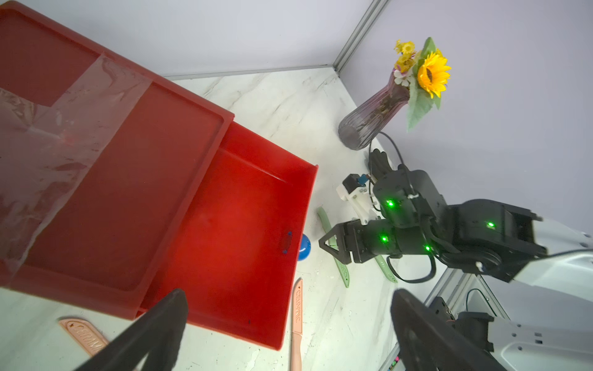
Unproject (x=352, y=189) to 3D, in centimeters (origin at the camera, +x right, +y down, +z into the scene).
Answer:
(11.9, 1.3, 41.0)

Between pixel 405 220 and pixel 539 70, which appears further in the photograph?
pixel 539 70

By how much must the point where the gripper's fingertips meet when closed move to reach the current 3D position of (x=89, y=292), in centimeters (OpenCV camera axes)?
(-13.0, 1.5, 3.7)

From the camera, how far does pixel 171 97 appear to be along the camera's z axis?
204 millimetres

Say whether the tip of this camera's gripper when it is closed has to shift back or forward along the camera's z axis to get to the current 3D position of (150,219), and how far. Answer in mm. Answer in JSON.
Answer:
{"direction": "forward", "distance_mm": 65}

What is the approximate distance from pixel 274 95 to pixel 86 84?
0.443m

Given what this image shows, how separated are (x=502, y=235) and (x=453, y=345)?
10.15 inches

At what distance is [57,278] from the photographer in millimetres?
129

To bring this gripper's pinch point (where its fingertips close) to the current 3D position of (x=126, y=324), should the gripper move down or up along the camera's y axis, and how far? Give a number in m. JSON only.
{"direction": "down", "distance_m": 0.136}

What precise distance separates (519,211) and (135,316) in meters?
0.405

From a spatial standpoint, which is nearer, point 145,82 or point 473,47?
point 145,82

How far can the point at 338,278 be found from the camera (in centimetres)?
44.9

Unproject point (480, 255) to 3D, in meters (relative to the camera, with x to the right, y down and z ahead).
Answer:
(0.224, 0.081, 0.246)

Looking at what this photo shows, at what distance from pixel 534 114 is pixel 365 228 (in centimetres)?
46.8

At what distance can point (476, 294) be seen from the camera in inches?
23.79

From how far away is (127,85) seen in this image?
7.46 inches

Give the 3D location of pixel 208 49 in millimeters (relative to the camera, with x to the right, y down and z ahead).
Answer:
(-193, -287, 480)

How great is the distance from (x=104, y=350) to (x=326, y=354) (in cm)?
42.2

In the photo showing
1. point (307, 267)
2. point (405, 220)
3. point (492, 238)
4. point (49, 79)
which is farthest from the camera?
point (307, 267)

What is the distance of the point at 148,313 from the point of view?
0.077 m

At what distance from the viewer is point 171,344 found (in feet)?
0.277

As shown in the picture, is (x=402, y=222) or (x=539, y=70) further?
(x=539, y=70)

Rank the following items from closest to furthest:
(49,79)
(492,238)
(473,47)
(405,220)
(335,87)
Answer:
(49,79) < (492,238) < (405,220) < (473,47) < (335,87)

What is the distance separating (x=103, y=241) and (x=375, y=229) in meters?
0.350

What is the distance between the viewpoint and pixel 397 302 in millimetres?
92

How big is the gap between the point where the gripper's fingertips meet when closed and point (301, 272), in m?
0.349

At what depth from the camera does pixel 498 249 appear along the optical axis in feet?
0.782
